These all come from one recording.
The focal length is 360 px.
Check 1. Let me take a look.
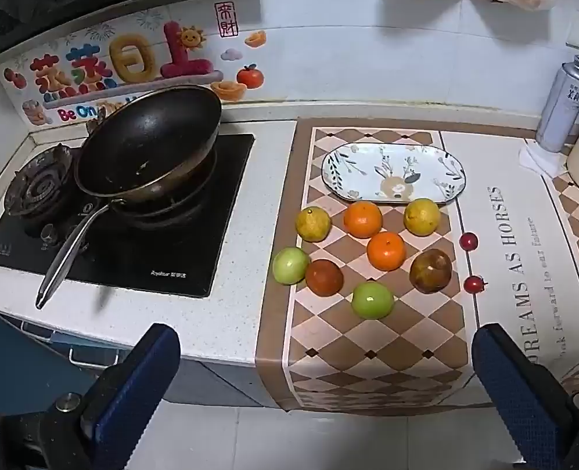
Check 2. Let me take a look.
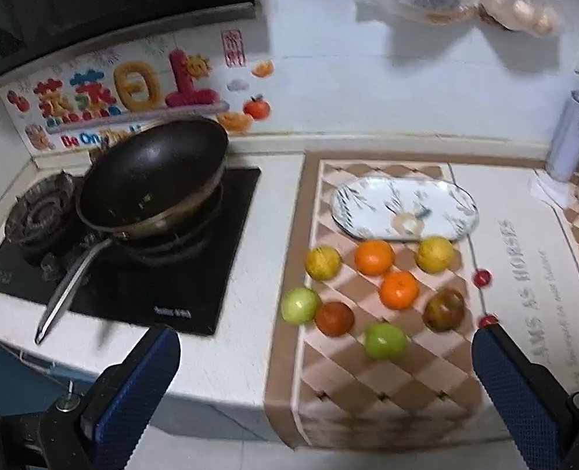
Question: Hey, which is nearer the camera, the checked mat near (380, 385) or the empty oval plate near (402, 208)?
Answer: The checked mat

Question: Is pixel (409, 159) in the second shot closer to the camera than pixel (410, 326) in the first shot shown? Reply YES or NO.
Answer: NO

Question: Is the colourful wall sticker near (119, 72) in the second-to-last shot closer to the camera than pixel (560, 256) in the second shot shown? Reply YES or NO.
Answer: NO

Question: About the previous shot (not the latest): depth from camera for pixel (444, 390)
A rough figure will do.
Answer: Roughly 51 cm

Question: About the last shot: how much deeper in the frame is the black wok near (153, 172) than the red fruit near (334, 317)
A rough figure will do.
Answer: Roughly 22 cm

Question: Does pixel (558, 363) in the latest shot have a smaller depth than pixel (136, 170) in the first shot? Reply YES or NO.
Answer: YES

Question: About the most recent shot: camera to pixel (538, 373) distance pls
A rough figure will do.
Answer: Roughly 7 cm

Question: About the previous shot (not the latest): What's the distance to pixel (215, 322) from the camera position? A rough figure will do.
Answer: Roughly 53 cm

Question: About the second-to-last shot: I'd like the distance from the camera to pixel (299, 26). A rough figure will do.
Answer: Roughly 62 cm

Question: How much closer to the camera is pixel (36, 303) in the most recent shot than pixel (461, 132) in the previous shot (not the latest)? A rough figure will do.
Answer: 12 cm

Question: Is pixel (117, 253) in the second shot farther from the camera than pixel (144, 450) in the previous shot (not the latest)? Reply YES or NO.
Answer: NO

